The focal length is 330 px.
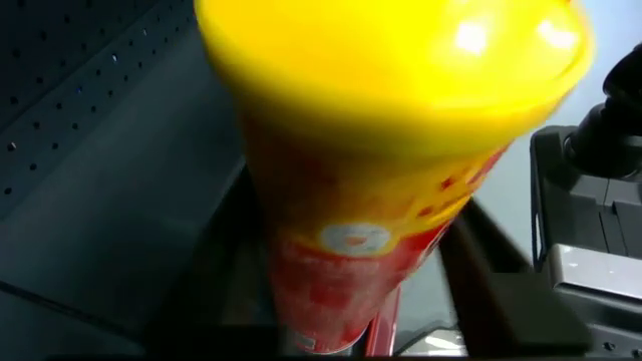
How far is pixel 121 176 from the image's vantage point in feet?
0.939

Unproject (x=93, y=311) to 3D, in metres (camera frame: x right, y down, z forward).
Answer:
(-0.152, 0.083, 0.225)

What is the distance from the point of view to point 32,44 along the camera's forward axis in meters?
0.258

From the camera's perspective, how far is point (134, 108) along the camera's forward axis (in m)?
0.336

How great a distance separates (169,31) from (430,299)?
1079mm

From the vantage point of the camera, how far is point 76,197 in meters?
0.273

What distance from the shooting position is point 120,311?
22.6 centimetres

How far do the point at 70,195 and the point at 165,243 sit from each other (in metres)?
0.097

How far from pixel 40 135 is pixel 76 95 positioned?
4.8 cm

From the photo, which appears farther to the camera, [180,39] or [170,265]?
[180,39]

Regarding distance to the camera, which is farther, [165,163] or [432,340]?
[432,340]

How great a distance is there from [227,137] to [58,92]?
0.469 feet

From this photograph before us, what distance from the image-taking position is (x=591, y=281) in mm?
369

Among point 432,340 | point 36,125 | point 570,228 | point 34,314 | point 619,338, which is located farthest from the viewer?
point 432,340

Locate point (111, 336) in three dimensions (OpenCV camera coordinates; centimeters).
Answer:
(-13.5, 9.6, 21.7)

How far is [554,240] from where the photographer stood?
0.402 metres

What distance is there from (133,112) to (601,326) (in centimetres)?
53.9

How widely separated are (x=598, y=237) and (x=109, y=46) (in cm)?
57.8

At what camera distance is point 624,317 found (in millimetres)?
359

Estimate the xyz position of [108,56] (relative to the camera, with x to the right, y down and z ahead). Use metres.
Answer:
(-0.206, -0.129, 0.324)

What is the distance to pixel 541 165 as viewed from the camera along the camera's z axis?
0.472 meters

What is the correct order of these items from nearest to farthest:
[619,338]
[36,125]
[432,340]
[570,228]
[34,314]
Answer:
[34,314] < [36,125] < [619,338] < [570,228] < [432,340]

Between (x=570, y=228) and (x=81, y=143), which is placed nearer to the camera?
(x=81, y=143)
